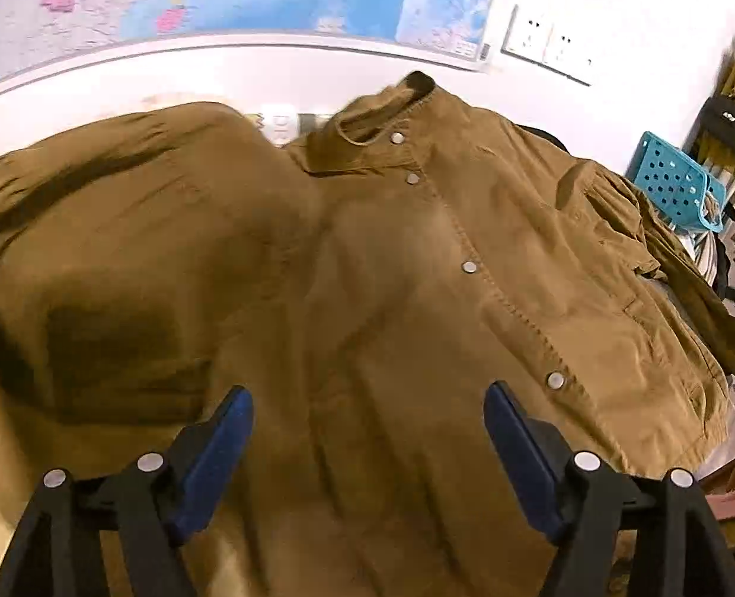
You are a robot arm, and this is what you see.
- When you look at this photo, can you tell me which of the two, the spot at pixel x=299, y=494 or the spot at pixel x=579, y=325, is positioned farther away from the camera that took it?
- The spot at pixel x=579, y=325.
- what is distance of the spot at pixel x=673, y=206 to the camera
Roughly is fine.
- About 0.64 m.
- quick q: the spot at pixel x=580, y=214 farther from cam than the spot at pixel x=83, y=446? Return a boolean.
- True
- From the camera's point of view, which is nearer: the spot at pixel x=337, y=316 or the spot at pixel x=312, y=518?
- The spot at pixel x=312, y=518.
